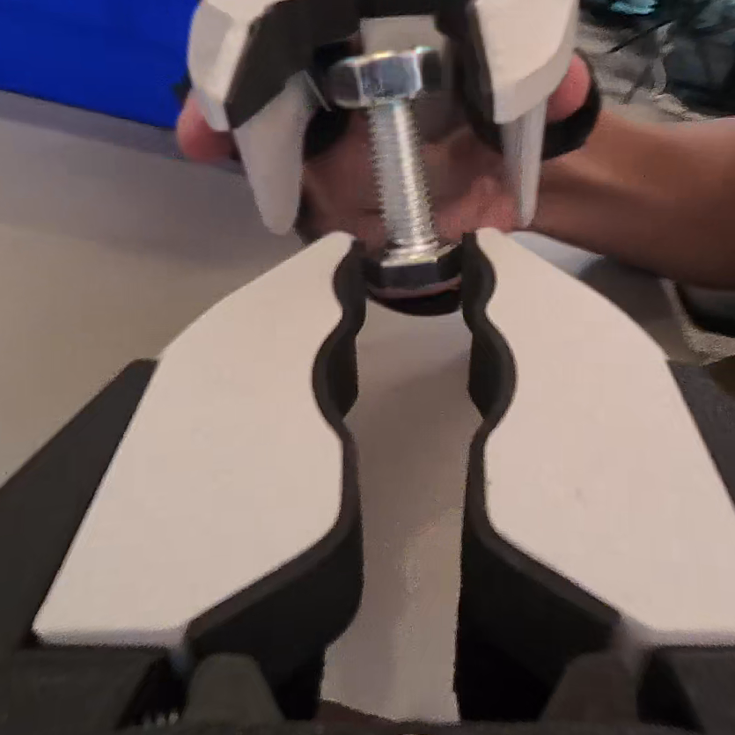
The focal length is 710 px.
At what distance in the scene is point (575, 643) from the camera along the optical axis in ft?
0.23

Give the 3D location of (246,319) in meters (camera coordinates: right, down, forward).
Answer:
(-0.017, -0.008, 0.103)

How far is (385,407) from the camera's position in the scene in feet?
0.96

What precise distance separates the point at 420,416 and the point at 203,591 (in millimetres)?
226

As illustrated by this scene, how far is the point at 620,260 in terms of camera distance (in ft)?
1.32

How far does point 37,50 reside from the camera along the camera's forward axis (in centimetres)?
37.9

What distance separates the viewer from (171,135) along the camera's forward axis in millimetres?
406

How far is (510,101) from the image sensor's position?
0.381 feet

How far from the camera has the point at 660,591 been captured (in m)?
0.07

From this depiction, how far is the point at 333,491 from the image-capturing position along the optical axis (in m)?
0.08

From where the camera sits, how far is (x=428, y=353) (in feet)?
1.05

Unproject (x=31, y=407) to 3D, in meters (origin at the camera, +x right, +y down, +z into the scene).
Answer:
(-0.116, 0.012, 0.260)

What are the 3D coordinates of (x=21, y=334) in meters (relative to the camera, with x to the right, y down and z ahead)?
(-0.131, -0.015, 0.282)
